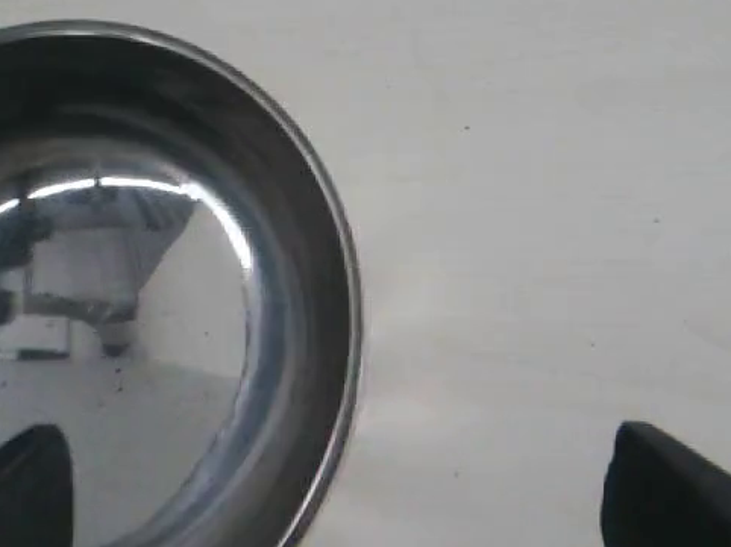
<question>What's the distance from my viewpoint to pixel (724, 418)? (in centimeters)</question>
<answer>20.1</answer>
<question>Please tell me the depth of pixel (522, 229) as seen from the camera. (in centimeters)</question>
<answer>22.0</answer>
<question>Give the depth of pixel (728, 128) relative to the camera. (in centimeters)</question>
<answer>22.2</answer>
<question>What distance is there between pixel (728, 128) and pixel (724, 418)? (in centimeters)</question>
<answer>8.4</answer>
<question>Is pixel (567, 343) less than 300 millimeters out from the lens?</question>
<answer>Yes.</answer>
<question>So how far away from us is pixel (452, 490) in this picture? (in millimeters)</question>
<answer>202</answer>
